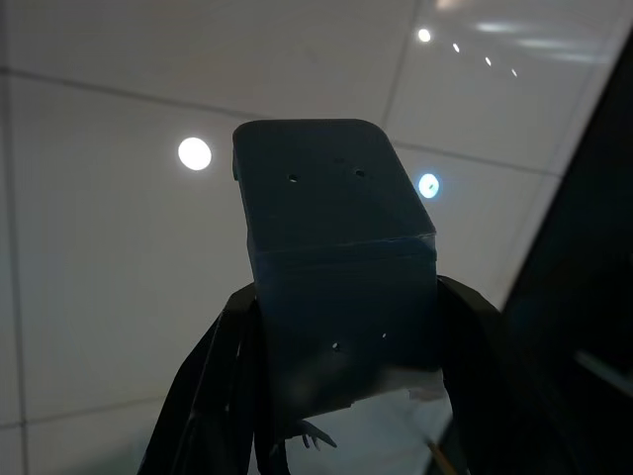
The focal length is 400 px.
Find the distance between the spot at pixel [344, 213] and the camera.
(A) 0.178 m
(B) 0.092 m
(B)
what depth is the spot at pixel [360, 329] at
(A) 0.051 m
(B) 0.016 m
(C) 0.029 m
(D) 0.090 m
(D)
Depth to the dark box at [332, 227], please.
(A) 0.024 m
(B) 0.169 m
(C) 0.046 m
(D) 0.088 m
(D)
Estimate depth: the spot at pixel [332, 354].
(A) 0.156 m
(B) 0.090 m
(B)
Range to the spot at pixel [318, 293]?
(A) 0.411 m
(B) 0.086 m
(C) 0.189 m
(B)
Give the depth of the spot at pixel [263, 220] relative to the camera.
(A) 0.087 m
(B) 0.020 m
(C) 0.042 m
(A)
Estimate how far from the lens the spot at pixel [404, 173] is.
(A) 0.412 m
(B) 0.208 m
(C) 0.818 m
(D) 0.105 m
(D)
